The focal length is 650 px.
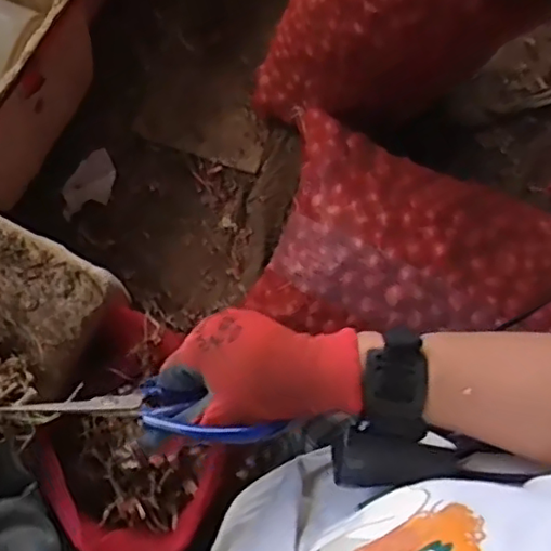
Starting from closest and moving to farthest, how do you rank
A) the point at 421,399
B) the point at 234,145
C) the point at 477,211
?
the point at 421,399, the point at 477,211, the point at 234,145

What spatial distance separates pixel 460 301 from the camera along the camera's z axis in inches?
46.47

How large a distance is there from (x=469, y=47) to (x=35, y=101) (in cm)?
80.7

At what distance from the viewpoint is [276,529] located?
0.471m

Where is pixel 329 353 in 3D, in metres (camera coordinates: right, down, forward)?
(0.033, 0.048, 0.425)

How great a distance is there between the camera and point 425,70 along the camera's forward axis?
1.098 meters

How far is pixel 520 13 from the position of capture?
1.101m

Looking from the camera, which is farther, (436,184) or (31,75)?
(436,184)

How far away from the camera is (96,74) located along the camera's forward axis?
4.683ft

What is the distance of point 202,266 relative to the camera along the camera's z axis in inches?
57.59

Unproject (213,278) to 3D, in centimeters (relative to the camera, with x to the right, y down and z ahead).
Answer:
(-14.0, 0.5, 145.4)

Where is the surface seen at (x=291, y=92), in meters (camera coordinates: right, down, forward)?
(0.037, -0.426, 1.477)

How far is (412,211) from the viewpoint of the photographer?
121.9 centimetres

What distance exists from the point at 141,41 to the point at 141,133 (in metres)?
0.259

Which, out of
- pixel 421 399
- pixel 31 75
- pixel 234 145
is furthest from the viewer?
pixel 234 145

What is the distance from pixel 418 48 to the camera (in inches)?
41.05

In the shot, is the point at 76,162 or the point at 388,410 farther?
the point at 76,162

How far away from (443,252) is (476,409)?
0.809 m

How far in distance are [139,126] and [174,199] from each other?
19.8 cm

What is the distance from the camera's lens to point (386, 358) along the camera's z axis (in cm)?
41.4

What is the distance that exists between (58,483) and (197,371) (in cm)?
68.9

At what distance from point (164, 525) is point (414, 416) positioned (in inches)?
32.02

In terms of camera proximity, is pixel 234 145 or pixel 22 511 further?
pixel 234 145
